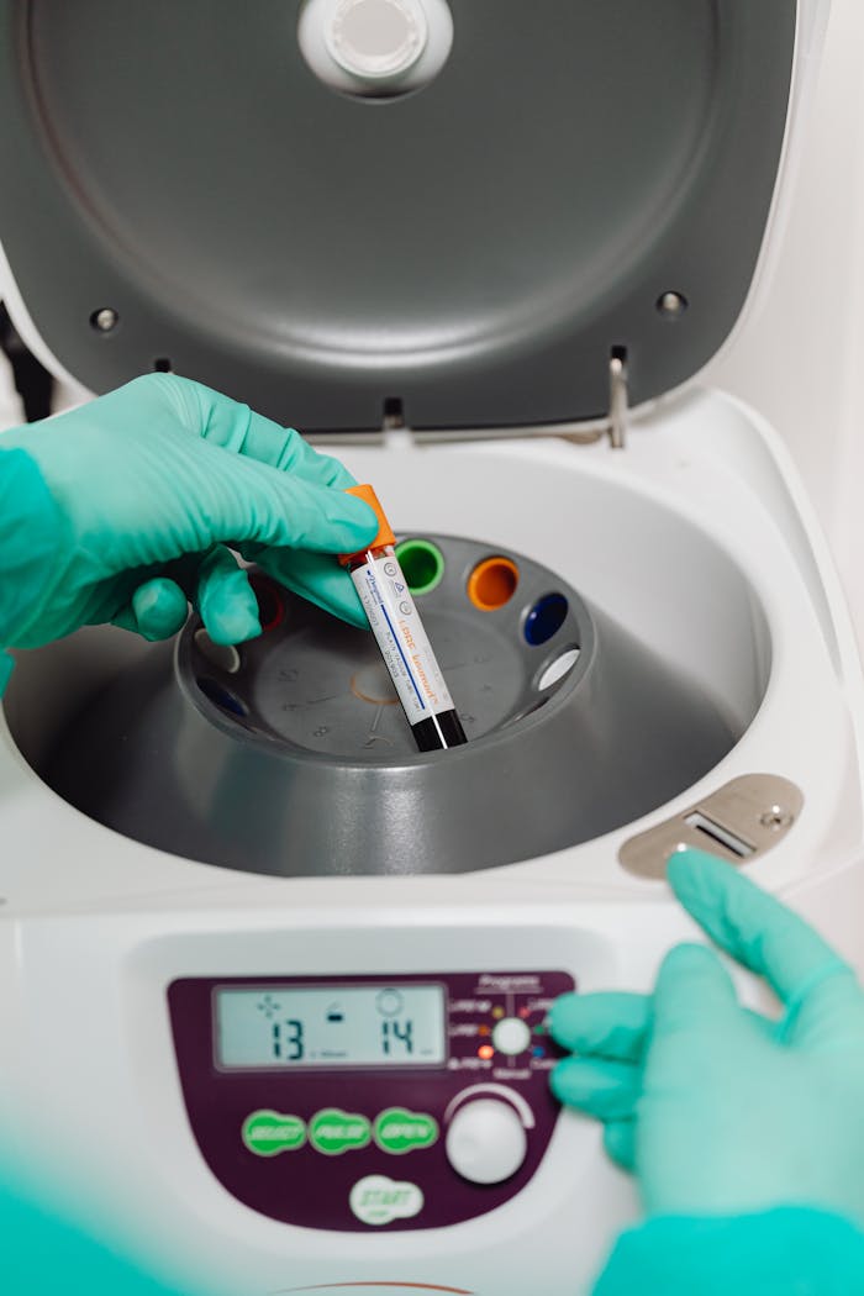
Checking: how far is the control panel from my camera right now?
about 25.0 inches
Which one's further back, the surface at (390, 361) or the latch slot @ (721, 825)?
the surface at (390, 361)
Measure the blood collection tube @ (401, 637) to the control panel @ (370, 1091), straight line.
about 7.0 inches
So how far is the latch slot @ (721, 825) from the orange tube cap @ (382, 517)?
about 7.1 inches
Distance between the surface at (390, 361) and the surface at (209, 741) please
about 8.5 inches
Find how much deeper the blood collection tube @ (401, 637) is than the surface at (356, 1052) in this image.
about 4.5 inches
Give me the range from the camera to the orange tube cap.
about 30.3 inches
